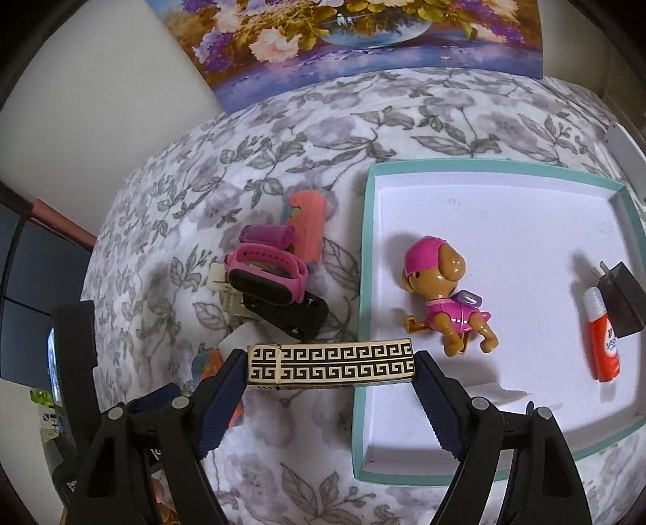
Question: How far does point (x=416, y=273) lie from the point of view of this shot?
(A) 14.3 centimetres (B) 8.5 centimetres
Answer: A

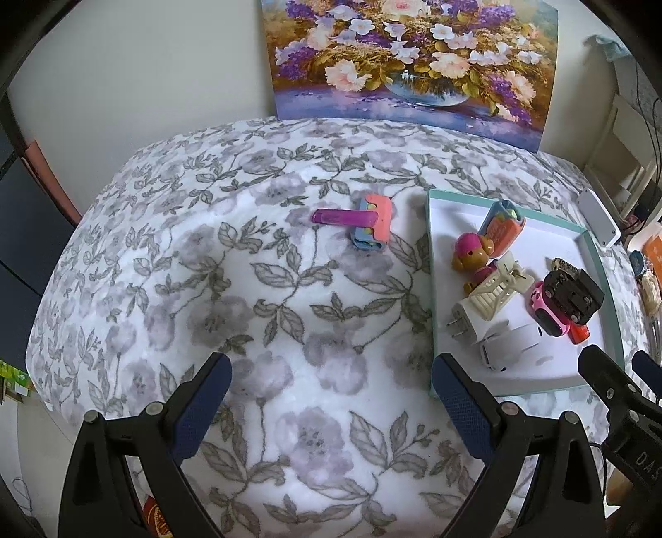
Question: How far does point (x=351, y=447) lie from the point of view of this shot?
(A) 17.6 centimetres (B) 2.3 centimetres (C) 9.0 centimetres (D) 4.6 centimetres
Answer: A

